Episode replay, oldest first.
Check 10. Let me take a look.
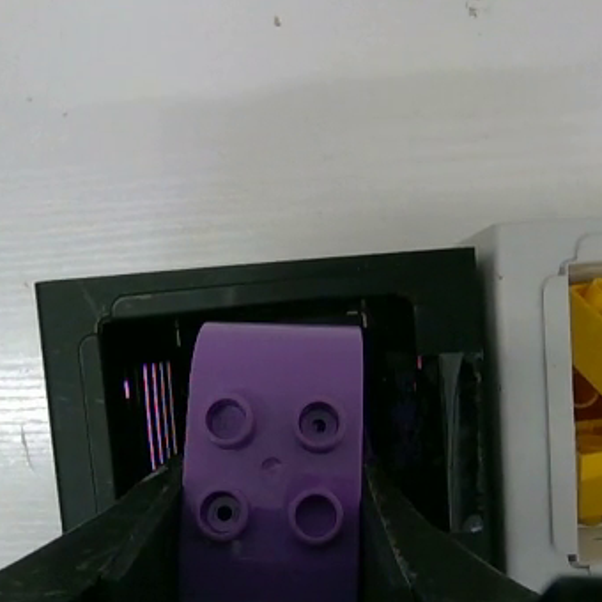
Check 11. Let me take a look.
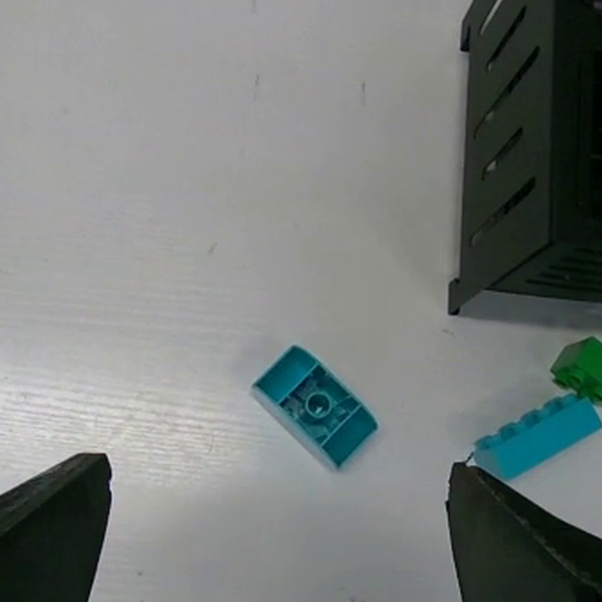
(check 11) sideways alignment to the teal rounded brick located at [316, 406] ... Right by 1.2 centimetres
